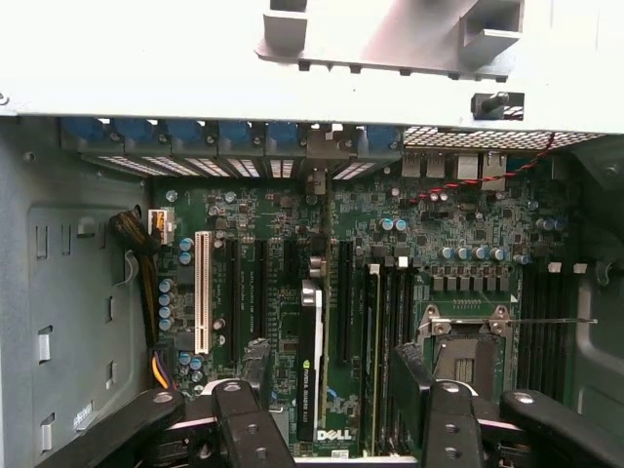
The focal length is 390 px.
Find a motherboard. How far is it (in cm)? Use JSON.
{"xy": [371, 265], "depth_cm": 26.8}
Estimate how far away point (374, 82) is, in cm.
13.1
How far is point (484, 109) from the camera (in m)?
0.13
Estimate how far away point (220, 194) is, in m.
0.28
